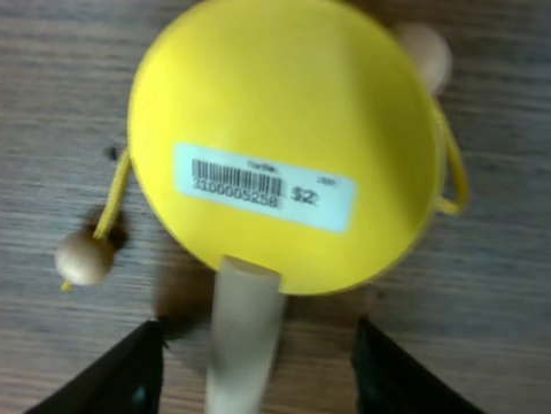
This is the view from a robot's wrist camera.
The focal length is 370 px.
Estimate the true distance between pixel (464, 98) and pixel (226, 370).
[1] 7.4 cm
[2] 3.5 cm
[1] 7.4 cm
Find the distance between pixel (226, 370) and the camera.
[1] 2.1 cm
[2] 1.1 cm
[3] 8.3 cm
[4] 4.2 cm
[3] 8.3 cm
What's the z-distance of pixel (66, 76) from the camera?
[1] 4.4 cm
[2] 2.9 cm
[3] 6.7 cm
[3] 6.7 cm
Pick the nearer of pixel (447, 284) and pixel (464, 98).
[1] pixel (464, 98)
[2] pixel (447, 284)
[1] pixel (464, 98)
